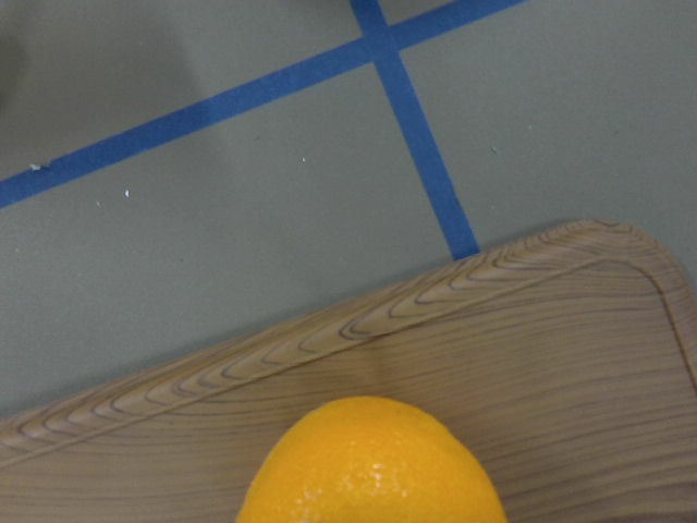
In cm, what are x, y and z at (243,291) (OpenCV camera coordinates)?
(-3.8, 1.0, 18.4)

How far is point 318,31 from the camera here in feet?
0.62

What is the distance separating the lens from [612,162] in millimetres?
182

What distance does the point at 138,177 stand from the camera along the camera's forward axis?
0.19 metres

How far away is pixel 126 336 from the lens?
7.26 inches

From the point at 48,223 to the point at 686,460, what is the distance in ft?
0.78

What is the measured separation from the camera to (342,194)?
18.5 cm

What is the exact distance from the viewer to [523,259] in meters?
0.17

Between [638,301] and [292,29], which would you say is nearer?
[638,301]

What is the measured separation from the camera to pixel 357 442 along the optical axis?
12.5 cm

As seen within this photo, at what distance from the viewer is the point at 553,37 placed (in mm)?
185

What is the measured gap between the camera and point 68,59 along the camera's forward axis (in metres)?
0.19

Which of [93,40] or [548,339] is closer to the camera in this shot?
[548,339]

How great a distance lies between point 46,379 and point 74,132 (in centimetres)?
9.2

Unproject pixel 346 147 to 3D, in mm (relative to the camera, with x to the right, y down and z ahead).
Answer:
(-1, -43, 186)

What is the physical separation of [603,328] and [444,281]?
0.06m

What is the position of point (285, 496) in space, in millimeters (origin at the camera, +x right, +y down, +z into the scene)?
(-15, 56, 121)

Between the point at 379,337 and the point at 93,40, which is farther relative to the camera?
the point at 93,40

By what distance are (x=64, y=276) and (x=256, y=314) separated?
0.07 meters

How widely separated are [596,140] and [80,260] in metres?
0.19

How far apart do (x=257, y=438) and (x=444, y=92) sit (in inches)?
5.47
